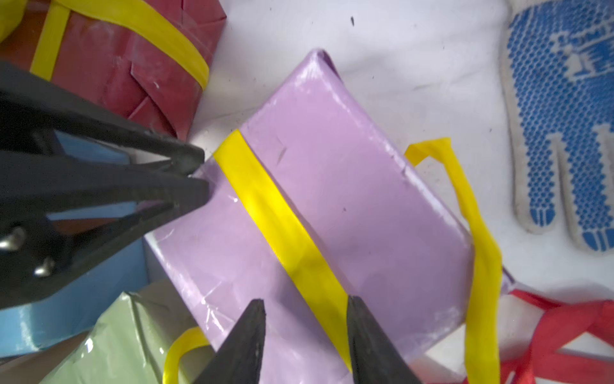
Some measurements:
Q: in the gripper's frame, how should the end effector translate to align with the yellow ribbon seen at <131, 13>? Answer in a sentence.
In the wrist camera view, aligning the jaws with the yellow ribbon seen at <131, 13> takes a move of 106 mm left and 118 mm up.
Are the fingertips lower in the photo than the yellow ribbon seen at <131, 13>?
Yes.
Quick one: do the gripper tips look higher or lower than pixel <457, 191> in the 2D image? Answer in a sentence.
The gripper tips are lower in the 2D image.
